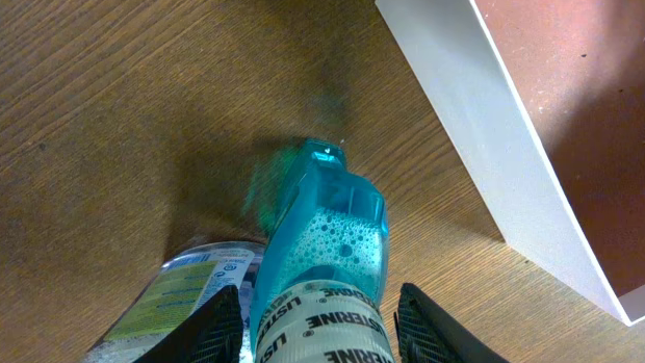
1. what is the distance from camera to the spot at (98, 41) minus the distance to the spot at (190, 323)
~5.2 in
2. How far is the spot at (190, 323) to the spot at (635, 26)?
~11.6 in
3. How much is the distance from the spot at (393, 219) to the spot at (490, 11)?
~5.7 in
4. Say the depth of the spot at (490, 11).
~8.2 in
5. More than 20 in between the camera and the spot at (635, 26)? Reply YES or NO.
NO
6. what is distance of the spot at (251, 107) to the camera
~8.4 in
